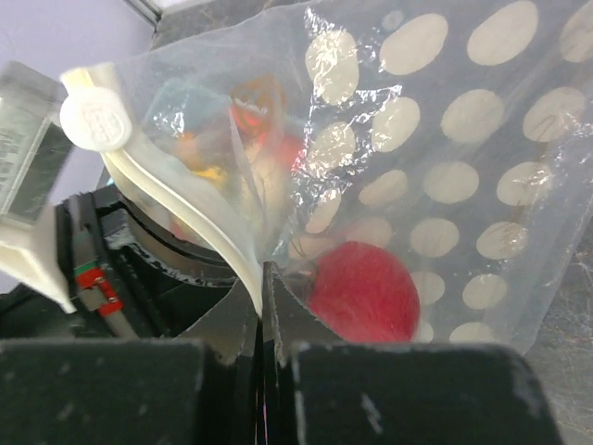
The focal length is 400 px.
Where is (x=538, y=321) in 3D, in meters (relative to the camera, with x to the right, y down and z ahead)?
(0.185, 0.076, 0.320)

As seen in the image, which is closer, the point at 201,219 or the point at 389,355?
the point at 389,355

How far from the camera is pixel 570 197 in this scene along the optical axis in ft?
1.110

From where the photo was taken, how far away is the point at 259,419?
80 mm

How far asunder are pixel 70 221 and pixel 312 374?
6.12 inches

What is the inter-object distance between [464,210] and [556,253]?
75 mm

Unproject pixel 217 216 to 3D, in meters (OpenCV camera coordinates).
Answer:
(-0.024, -0.002, 0.119)

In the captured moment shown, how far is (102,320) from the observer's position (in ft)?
0.447

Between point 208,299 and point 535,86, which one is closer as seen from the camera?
point 208,299

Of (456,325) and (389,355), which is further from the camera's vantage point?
(456,325)

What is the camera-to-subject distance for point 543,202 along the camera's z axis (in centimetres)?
34.7

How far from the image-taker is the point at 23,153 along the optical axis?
10.7cm

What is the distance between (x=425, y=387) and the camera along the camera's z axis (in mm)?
33

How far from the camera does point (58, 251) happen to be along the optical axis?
136 millimetres

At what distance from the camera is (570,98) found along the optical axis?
36.2cm

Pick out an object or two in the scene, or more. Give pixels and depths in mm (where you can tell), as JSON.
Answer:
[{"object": "tomato", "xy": [363, 292]}, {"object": "bag", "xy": [468, 167], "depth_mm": 378}]

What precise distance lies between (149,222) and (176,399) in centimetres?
14.8
